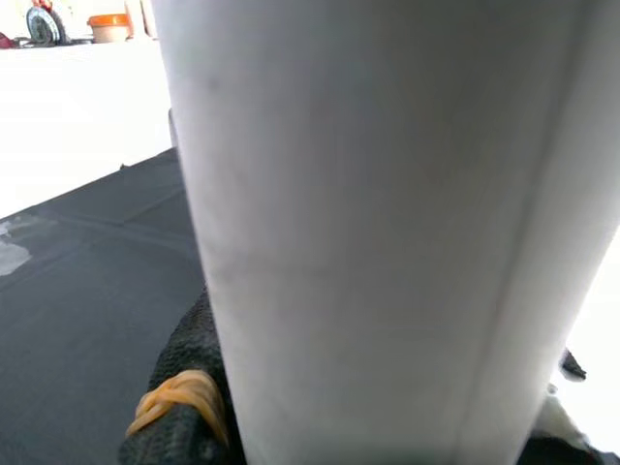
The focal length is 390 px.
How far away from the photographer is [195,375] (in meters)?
0.07

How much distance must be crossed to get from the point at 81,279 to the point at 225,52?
14.53 inches

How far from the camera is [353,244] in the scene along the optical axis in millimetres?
48

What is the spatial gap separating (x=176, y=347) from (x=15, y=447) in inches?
8.28

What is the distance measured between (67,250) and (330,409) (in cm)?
42.2

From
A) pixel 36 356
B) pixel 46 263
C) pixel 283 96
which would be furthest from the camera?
pixel 46 263

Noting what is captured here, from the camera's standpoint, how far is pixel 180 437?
6.0cm

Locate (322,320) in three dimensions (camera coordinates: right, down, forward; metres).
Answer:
(0.002, 0.013, 0.054)

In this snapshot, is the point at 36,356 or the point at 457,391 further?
the point at 36,356

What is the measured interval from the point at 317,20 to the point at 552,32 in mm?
23

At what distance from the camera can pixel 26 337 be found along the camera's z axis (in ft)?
0.93

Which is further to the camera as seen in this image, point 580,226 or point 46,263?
point 46,263

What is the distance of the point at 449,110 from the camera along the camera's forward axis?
4.1 cm

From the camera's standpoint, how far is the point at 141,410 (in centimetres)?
6.3

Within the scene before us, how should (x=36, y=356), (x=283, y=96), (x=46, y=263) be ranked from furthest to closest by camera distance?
1. (x=46, y=263)
2. (x=36, y=356)
3. (x=283, y=96)

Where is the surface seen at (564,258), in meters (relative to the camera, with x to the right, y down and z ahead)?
(0.033, 0.004, 0.050)

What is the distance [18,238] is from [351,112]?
0.50m

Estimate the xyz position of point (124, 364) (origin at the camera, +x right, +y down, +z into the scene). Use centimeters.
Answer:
(-12.1, 9.1, 25.5)

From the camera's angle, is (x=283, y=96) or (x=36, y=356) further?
(x=36, y=356)

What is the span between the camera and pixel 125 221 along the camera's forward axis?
1.514 ft

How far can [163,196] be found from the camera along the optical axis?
1.752 ft

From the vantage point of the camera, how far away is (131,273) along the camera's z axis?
0.36m

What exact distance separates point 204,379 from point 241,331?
0.041 feet
